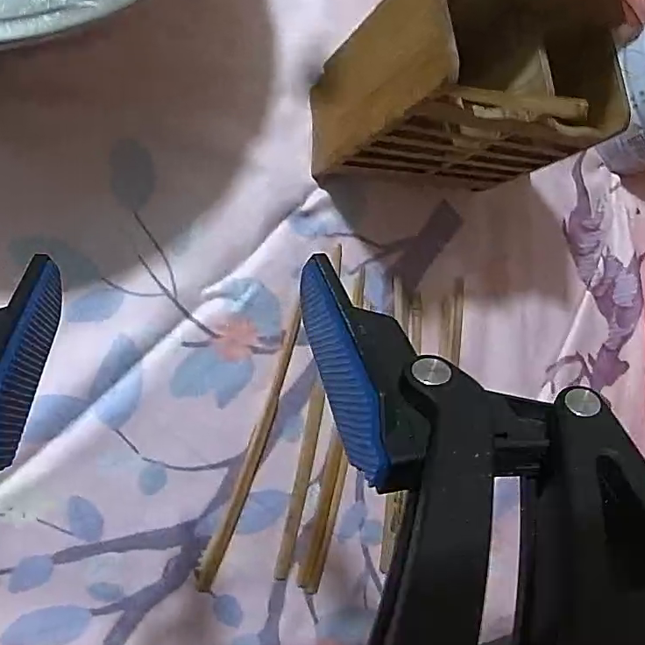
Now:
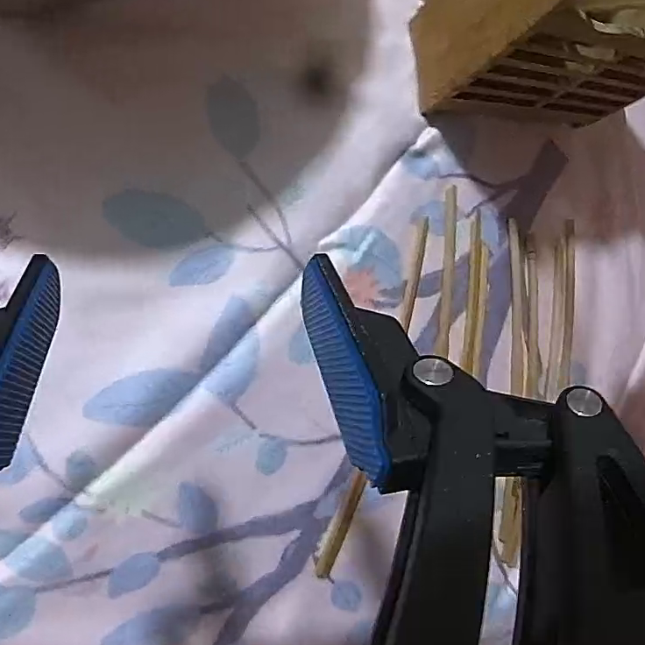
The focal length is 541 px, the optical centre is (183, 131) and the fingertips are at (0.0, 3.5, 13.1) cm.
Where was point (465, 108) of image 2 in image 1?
[357, 173]
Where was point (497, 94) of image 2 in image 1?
[385, 163]
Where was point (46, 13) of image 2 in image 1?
out of view
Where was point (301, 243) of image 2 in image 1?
[185, 290]
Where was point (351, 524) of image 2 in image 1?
[229, 544]
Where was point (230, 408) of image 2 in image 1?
[116, 433]
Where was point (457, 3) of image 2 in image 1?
[354, 74]
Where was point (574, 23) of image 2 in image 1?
[451, 109]
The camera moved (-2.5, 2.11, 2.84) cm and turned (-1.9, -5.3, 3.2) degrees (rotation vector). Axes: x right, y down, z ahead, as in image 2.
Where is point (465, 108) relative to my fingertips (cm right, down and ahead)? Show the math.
In image 1: (357, 173)
Lens distortion: too large to triangulate
Estimated depth ≈ 27.2 cm
Right of the camera ≈ 15.7 cm
Down from the camera ≈ -1.3 cm
From the fingertips = (right, down, depth) − fingertips = (15.7, -1.3, 27.2) − (0.0, 3.5, 13.1) = (15.7, -4.8, 14.1) cm
If I closed now, would that point be between the fingertips? no
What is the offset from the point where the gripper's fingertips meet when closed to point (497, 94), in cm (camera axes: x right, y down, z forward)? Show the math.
In image 1: (385, 163)
Lens distortion: too large to triangulate
Estimated depth ≈ 25.2 cm
Right of the camera ≈ 16.7 cm
Down from the camera ≈ -2.0 cm
From the fingertips = (right, down, depth) − fingertips = (16.7, -2.0, 25.2) − (0.0, 3.5, 13.1) = (16.7, -5.5, 12.1) cm
If I closed now, would that point be between the fingertips? no
